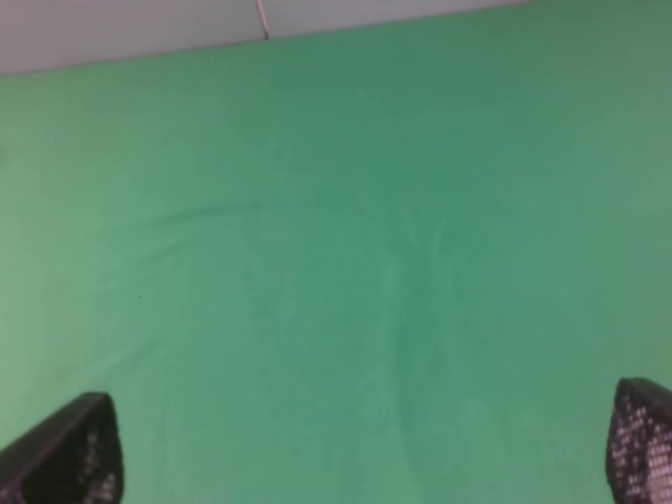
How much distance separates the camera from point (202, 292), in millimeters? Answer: I'd estimate 465mm.
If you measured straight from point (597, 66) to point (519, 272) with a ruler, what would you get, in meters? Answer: Roughly 0.243m in a straight line.
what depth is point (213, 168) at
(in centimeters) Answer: I'd estimate 54.9cm.
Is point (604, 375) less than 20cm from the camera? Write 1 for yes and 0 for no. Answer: 0
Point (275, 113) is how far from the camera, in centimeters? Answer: That's 58.7cm.
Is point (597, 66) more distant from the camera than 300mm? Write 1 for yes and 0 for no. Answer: 1
